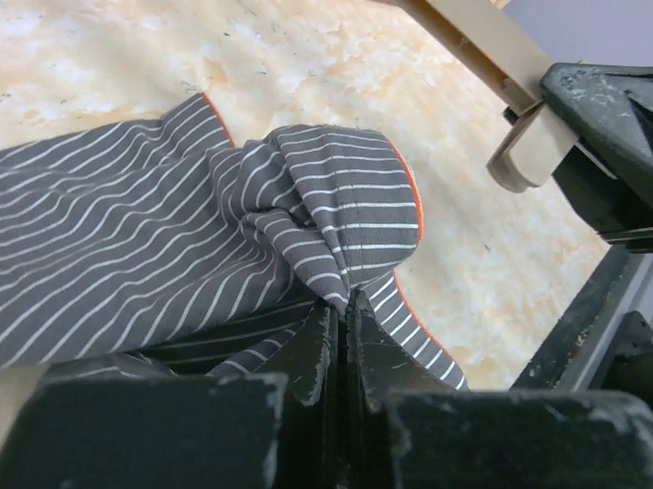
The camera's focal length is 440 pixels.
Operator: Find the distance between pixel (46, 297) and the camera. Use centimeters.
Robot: 15.7 cm
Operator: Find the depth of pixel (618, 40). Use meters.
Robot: 0.522 m
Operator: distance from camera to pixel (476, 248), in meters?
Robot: 0.343 m
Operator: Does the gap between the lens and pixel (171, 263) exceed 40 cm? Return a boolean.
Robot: False
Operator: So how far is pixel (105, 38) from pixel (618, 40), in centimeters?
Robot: 57.2 cm
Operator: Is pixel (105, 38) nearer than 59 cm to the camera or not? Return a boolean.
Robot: True
